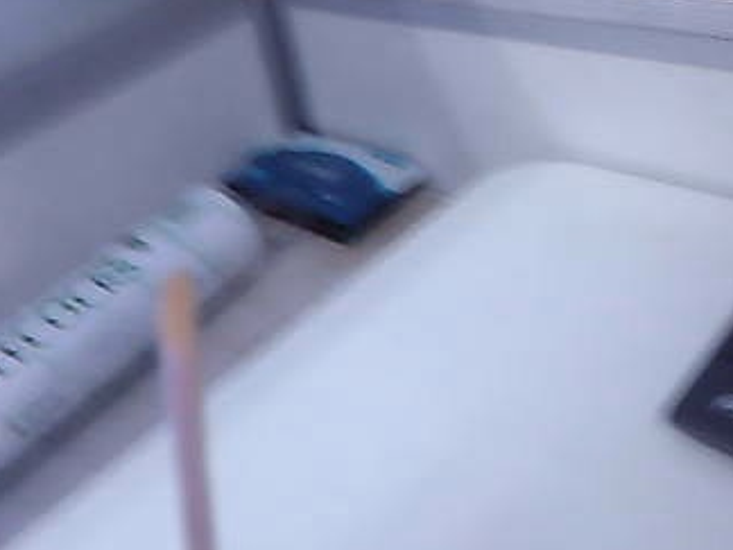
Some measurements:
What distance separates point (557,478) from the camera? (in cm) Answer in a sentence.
Measured from the camera, point (557,478) is 43.9 cm away.
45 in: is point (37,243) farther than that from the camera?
No.
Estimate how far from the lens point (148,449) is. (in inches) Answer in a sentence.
From where the picture was taken, point (148,449) is about 19.8 in away.
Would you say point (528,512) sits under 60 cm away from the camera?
Yes.
